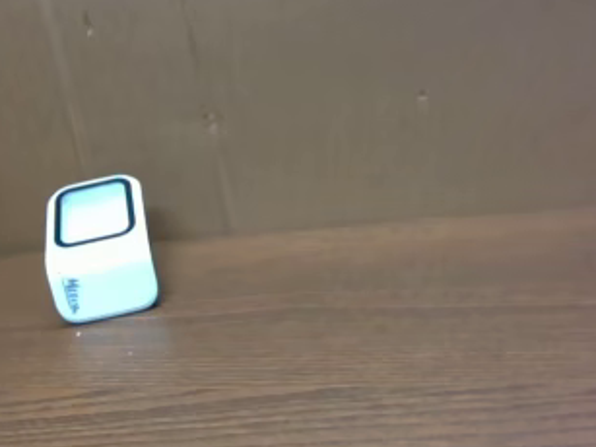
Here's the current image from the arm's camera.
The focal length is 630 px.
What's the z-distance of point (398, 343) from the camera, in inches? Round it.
17 in
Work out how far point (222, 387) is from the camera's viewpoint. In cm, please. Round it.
42 cm
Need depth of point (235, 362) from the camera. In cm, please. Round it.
44 cm
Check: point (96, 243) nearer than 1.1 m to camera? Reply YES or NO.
YES
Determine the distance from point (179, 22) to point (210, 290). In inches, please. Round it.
10 in
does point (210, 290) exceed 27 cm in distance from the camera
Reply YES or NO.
YES
